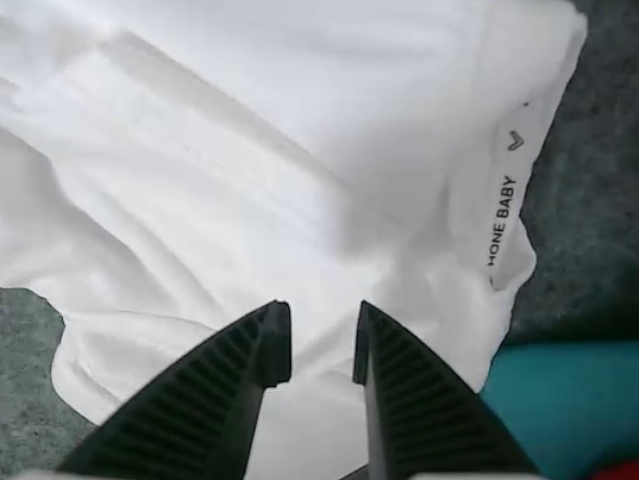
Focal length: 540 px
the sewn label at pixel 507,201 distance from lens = 152 mm.
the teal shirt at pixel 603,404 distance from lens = 159 mm.
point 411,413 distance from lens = 93 mm.
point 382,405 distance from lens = 96 mm.
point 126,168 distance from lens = 154 mm.
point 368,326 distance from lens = 120 mm.
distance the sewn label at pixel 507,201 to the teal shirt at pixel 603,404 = 68 mm.
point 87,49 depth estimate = 140 mm.
